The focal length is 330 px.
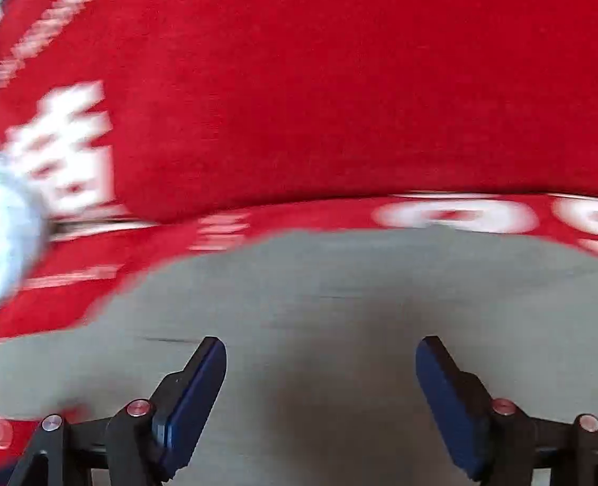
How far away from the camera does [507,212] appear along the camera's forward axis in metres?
0.28

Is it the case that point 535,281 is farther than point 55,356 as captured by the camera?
No

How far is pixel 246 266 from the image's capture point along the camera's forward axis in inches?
11.52

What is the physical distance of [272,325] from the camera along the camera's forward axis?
236 millimetres

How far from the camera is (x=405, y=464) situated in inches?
5.40

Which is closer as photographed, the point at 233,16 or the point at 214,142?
the point at 233,16

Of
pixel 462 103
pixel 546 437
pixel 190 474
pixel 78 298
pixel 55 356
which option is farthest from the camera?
pixel 78 298

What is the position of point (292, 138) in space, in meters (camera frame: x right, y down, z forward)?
(-0.007, -0.103, 0.312)

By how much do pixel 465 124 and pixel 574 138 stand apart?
0.382 ft

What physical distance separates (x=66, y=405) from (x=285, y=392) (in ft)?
0.69

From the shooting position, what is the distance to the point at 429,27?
0.21 m

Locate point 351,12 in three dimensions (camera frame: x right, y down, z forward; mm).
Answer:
(41, -199, 228)

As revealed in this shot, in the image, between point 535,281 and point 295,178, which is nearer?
point 535,281

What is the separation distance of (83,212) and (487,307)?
1.887 ft

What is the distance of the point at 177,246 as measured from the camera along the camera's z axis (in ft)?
1.27

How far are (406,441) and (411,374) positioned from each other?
43 millimetres

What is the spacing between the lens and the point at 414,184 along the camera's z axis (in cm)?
31.9

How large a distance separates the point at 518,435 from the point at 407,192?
302 mm

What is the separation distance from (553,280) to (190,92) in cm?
38.4

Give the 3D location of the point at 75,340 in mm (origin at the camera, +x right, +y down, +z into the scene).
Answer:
(-249, 103, 287)

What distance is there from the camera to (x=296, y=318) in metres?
0.24

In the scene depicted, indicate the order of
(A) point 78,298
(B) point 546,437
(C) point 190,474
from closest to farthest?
(B) point 546,437 → (C) point 190,474 → (A) point 78,298

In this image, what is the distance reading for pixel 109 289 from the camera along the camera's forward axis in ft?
1.21
